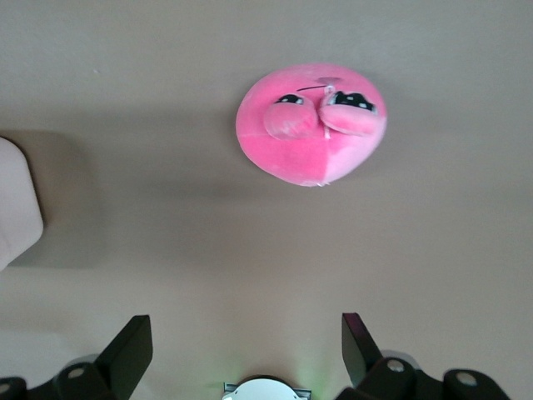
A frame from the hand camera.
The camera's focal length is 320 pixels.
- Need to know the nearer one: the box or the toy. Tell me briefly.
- The toy sits closer.
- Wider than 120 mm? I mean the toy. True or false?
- true
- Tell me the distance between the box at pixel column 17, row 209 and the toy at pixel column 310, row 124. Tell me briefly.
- My estimate is 478 mm.
